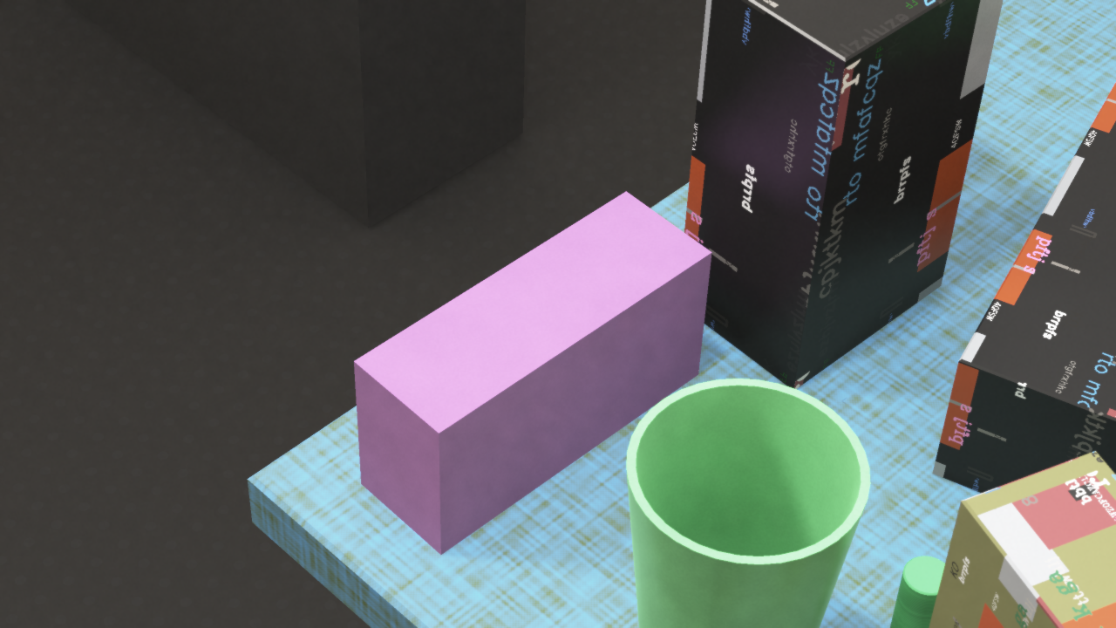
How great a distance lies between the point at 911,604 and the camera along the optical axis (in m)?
0.722

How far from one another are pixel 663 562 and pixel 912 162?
22.3 centimetres

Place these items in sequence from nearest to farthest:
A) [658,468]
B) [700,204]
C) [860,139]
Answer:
[658,468]
[860,139]
[700,204]

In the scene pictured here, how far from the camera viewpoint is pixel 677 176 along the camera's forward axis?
2.114 meters

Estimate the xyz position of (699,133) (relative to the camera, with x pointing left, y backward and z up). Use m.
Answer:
(-0.054, -0.813, 0.069)

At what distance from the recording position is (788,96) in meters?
0.762

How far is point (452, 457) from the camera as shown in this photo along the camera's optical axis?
29.64 inches

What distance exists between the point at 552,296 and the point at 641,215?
0.185ft

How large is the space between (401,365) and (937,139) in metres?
0.225

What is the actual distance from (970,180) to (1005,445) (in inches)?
7.36

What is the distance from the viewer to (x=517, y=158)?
2.126 metres

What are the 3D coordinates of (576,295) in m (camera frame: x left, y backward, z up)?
(-0.007, -0.788, 0.007)

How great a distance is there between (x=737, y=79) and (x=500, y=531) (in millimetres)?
189

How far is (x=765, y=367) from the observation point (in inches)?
33.65

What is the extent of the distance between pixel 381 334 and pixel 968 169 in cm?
106.2

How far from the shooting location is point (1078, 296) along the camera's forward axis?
79.9 cm

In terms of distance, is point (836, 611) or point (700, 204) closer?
point (836, 611)

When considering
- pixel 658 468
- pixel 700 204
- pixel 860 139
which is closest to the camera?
pixel 658 468

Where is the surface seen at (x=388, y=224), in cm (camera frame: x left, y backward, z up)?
(16.4, -205.3, 8.6)

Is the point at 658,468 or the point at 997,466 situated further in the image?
the point at 997,466

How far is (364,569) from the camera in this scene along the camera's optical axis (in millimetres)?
780

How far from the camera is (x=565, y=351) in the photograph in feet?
2.521
